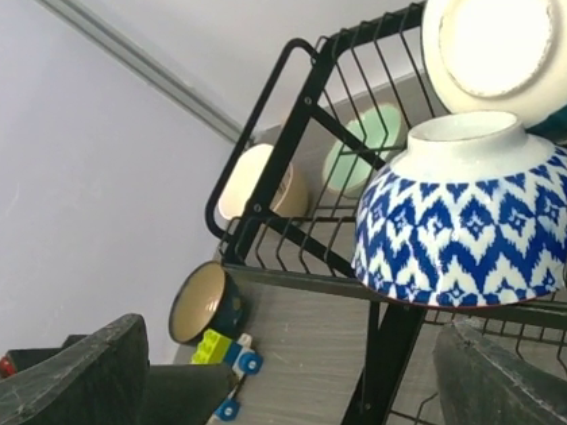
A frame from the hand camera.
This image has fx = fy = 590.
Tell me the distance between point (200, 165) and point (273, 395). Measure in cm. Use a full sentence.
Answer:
The vector from point (200, 165) to point (273, 395) has a length of 50.9 centimetres.
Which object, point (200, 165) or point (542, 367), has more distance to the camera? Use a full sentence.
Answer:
Measured from the camera, the farther of point (200, 165) and point (542, 367) is point (200, 165).
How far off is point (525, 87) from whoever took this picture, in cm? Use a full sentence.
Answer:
The depth of point (525, 87) is 26.1 centimetres.
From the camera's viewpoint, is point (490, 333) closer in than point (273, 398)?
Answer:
yes
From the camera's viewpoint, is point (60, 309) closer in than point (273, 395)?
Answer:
no
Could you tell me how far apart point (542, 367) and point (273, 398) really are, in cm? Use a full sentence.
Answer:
Point (273, 398) lies at a distance from point (542, 367) of about 33.5 centimetres.
